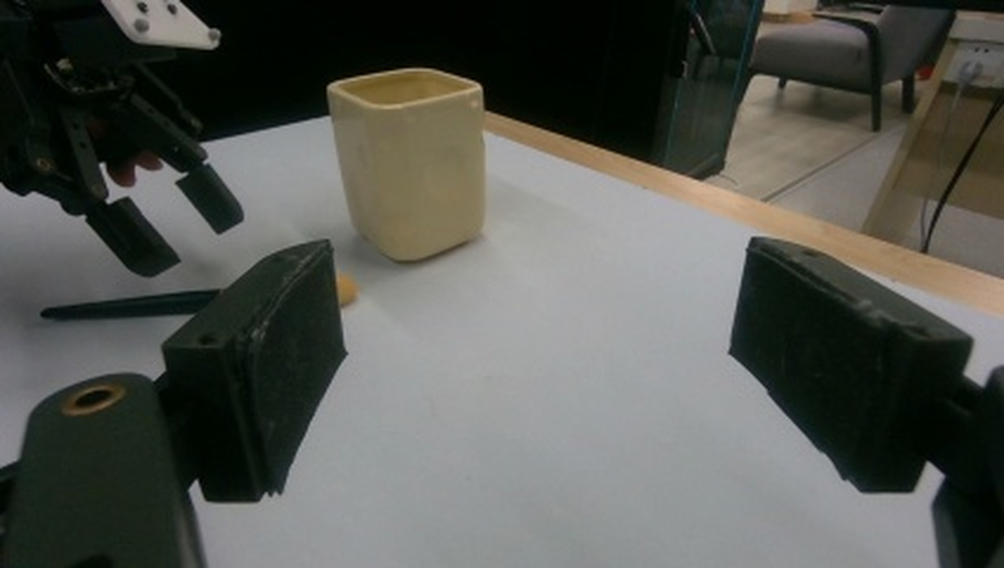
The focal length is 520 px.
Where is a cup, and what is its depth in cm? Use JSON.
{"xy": [408, 162], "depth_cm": 31.2}
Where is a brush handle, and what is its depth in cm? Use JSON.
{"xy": [119, 306], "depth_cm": 30.8}
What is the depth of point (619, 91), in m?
1.484
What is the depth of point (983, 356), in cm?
28.1
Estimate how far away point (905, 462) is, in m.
0.076
